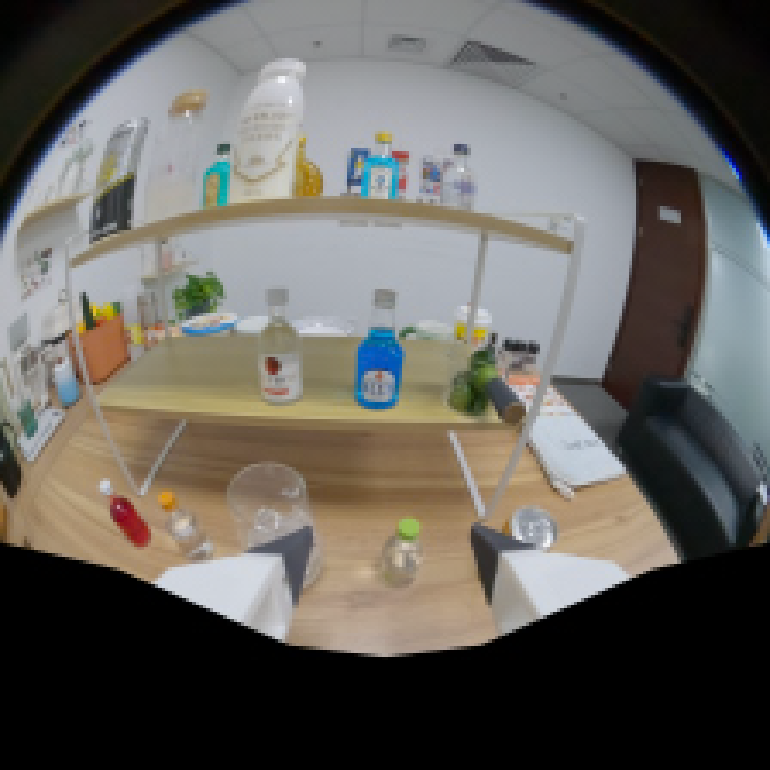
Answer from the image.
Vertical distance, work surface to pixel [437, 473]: 0.000 meters
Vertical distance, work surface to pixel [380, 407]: 0.162 meters
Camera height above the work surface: 0.308 meters
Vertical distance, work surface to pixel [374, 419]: 0.159 meters
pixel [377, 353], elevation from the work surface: 0.212 meters
